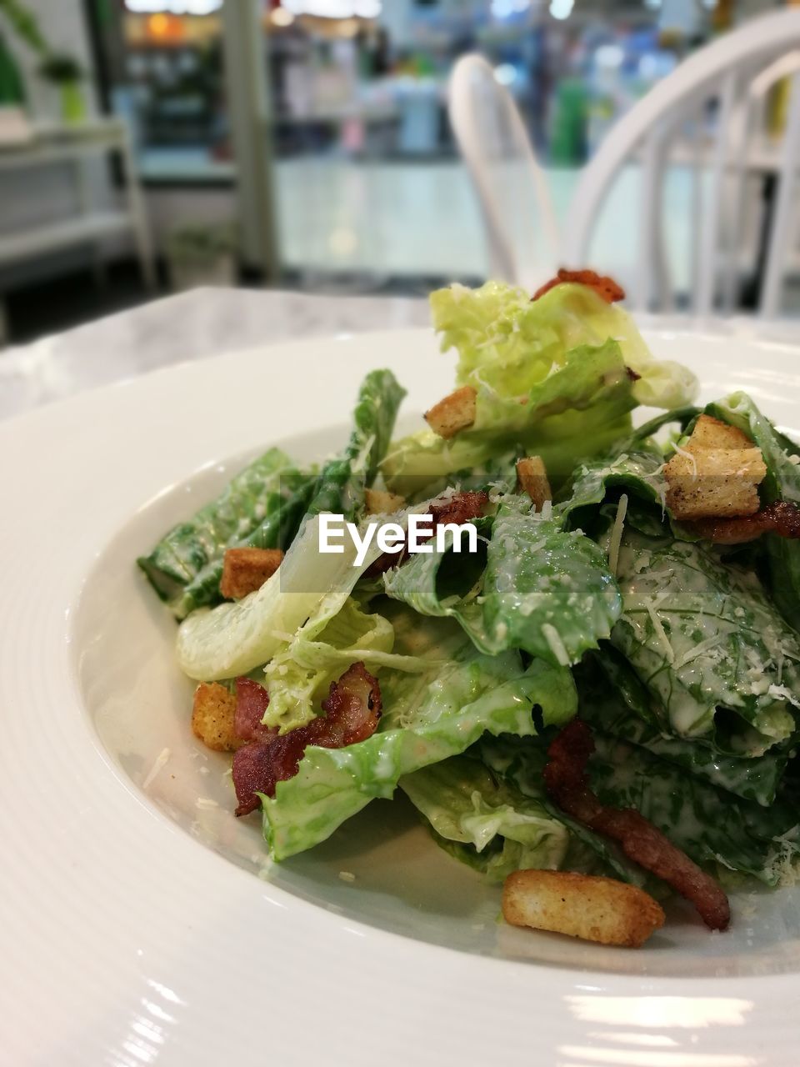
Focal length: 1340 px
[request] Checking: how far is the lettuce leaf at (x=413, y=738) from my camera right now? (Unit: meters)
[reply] 0.243 meters, roughly.
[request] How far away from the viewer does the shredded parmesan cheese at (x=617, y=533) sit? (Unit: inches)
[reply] It's roughly 10.2 inches from the lens.
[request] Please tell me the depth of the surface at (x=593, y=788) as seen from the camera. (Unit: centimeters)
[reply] That's 26.4 centimeters.
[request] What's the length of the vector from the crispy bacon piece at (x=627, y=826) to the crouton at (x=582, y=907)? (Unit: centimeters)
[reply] That's roughly 2.5 centimeters.
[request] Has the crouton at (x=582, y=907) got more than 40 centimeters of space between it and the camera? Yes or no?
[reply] no
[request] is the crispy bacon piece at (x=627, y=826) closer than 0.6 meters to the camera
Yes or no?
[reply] yes
